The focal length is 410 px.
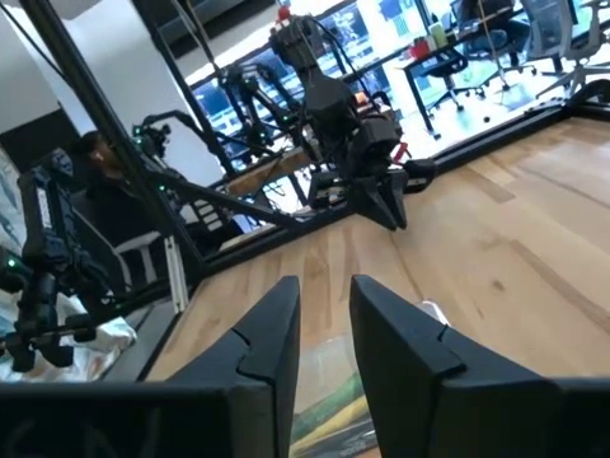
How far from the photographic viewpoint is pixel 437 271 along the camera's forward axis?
46.9 centimetres

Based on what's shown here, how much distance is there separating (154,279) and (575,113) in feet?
2.851

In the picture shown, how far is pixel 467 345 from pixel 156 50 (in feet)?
10.972

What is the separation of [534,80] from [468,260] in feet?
13.288

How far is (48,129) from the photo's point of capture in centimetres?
241.6

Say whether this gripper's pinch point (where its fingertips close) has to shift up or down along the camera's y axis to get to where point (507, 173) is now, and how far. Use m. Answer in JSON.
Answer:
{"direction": "up", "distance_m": 0.099}

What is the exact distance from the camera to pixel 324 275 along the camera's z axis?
59.0cm

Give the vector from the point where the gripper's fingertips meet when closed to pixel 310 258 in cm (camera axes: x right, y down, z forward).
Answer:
(0.1, 3.0, 55.7)

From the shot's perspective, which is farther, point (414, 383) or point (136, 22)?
point (136, 22)

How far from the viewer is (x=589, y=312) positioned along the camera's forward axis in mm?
323

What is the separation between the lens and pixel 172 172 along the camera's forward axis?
2.584 feet

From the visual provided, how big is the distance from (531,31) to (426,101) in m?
1.020

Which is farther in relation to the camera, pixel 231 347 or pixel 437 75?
pixel 437 75

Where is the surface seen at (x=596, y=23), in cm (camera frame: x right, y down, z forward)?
(238.8, -168.1, 341.9)

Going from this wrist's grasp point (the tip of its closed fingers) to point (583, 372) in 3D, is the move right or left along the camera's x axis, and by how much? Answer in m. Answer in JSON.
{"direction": "right", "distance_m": 0.179}

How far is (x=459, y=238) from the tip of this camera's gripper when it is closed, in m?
0.440

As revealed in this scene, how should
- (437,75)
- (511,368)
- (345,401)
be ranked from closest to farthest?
(511,368) → (345,401) → (437,75)

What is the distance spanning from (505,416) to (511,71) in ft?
14.997

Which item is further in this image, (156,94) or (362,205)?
(156,94)

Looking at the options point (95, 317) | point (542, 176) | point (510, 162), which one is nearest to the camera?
point (542, 176)

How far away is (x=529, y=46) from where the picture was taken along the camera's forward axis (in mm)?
3677

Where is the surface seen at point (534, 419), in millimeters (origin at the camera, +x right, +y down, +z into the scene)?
(23, 19, 42)

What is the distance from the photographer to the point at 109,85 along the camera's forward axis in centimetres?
309.0

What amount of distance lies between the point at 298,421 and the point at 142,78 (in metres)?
3.278

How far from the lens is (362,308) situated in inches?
3.74

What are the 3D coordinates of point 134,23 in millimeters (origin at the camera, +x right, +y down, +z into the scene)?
(-1265, -1519, 3000)

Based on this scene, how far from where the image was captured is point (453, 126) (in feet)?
12.034
